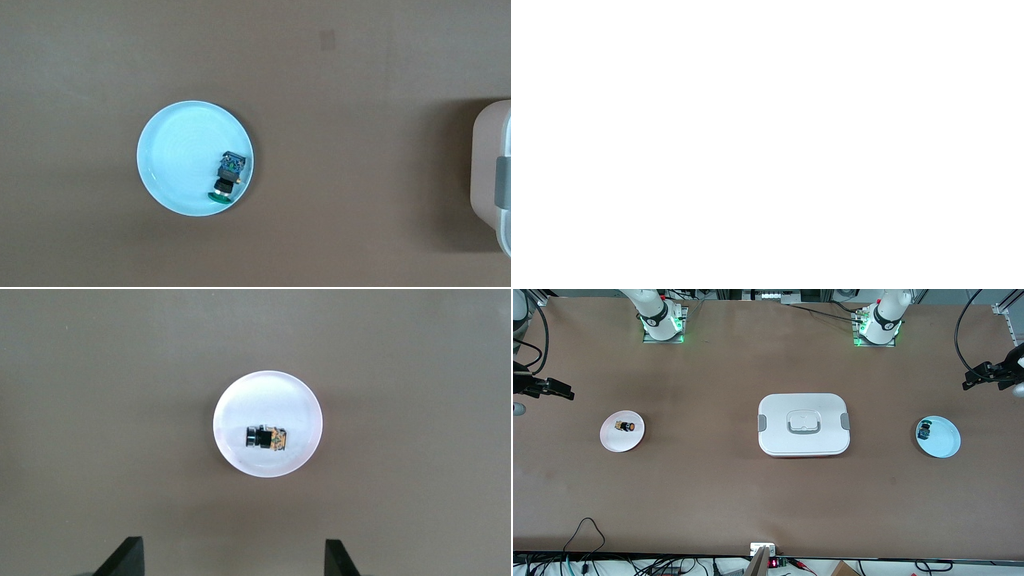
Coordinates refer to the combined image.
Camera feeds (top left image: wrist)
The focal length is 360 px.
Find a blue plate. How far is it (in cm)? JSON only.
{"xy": [175, 166], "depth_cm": 58.3}
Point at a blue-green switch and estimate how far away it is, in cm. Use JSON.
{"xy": [230, 174], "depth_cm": 55.5}
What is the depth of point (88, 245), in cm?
60.9
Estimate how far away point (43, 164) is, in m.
0.586
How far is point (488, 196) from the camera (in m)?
0.483
